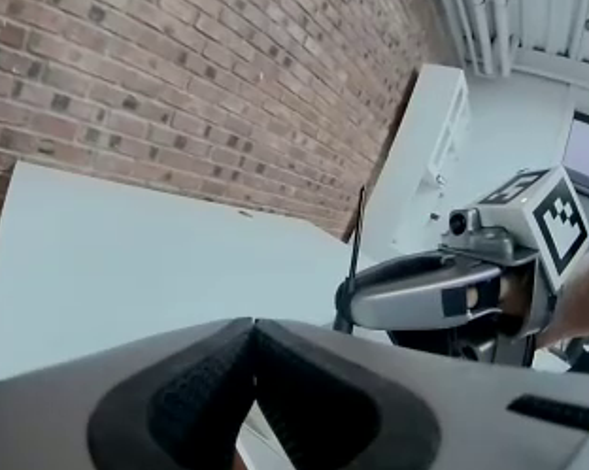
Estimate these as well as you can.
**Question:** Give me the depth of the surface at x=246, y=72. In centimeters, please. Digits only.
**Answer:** 84.9

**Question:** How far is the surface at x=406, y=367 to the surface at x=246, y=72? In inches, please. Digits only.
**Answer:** 38.8

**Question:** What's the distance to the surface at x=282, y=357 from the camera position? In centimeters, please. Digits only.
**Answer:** 9.6

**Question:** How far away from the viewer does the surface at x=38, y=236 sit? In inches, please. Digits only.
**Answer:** 13.6

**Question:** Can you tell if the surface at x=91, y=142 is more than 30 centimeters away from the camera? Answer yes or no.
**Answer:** yes

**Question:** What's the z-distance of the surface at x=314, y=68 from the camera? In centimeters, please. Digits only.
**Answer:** 106.1

